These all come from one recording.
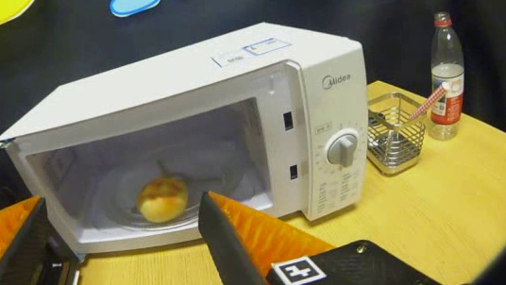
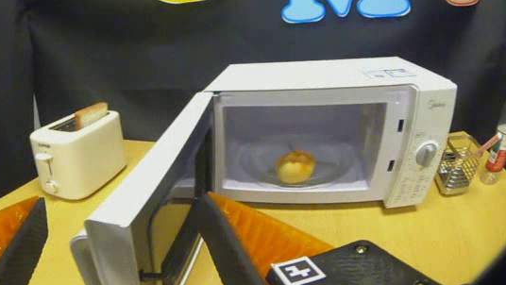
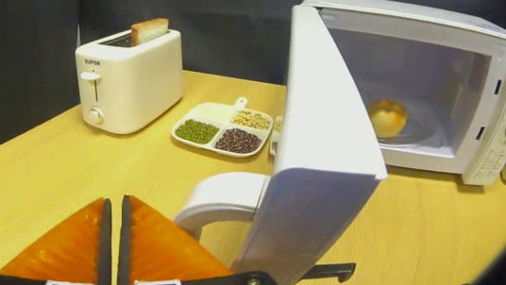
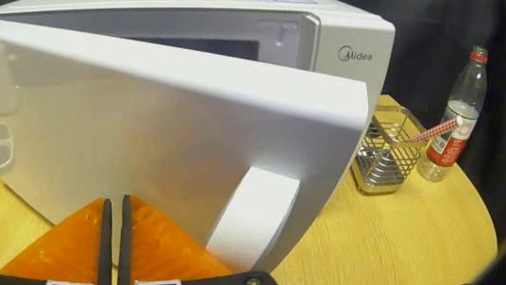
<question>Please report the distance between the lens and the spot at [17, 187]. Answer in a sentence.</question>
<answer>The spot at [17, 187] sits 25.2 centimeters from the camera.</answer>
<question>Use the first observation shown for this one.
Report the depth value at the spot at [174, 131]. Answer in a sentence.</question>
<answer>Relative to the camera, the spot at [174, 131] sits at a depth of 53.5 centimeters.</answer>
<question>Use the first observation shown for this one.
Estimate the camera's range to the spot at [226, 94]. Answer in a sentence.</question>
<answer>The camera sees the spot at [226, 94] at a depth of 26.6 centimeters.</answer>
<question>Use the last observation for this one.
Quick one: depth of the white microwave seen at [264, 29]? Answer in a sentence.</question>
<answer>From the look of it, the white microwave seen at [264, 29] is 21.7 centimeters from the camera.</answer>
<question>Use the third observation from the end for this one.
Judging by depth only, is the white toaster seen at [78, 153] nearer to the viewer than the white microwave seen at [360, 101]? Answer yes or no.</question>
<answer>no</answer>
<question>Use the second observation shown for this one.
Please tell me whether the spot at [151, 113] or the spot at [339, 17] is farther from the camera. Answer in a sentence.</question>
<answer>Comparing how far the spot at [151, 113] and the spot at [339, 17] are from the camera, the farther is the spot at [151, 113].</answer>
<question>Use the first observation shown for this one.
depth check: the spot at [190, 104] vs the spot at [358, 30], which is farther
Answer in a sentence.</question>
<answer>Seen from the camera, of the spot at [190, 104] and the spot at [358, 30] the further one is the spot at [358, 30].</answer>
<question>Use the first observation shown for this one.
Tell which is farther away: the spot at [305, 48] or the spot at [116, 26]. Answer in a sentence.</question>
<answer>Depth comparison of the spot at [305, 48] and the spot at [116, 26]: the farther is the spot at [116, 26].</answer>
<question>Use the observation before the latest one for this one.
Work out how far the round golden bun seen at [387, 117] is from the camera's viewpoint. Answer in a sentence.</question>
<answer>The round golden bun seen at [387, 117] lies at roughly 43.6 centimeters from the camera.</answer>
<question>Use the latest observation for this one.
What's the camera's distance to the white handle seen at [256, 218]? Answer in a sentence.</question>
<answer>The distance from the camera to the white handle seen at [256, 218] is 10.9 centimeters.</answer>
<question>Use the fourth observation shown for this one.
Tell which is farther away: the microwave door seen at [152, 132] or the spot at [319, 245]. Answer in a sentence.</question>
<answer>Seen from the camera, of the microwave door seen at [152, 132] and the spot at [319, 245] the further one is the spot at [319, 245].</answer>
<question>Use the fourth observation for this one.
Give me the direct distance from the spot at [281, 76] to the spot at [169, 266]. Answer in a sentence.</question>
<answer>The actual distance between the spot at [281, 76] and the spot at [169, 266] is close to 8.6 centimeters.</answer>
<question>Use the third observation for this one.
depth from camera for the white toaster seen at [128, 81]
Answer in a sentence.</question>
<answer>Measured from the camera, the white toaster seen at [128, 81] is 42.6 centimeters away.</answer>
